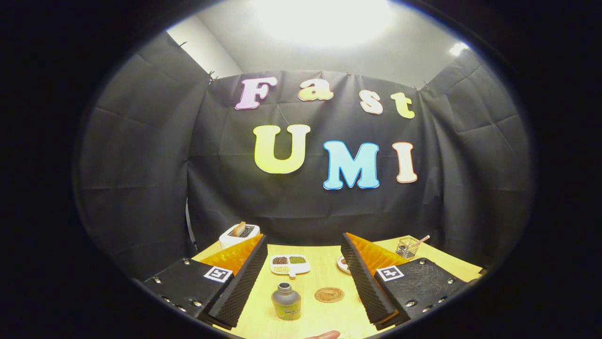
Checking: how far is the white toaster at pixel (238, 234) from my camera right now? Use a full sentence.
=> From the viewpoint of this photo, the white toaster at pixel (238, 234) is 0.497 metres away.
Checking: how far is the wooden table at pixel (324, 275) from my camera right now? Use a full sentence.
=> From the viewpoint of this photo, the wooden table at pixel (324, 275) is 0.418 metres away.
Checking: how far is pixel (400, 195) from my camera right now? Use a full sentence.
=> From the viewpoint of this photo, pixel (400, 195) is 0.811 metres away.
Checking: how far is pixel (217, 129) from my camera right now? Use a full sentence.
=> From the viewpoint of this photo, pixel (217, 129) is 0.788 metres away.
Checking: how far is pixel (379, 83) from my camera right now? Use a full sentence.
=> From the viewpoint of this photo, pixel (379, 83) is 0.895 metres away.
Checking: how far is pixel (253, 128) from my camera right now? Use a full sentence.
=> From the viewpoint of this photo, pixel (253, 128) is 0.802 metres away.
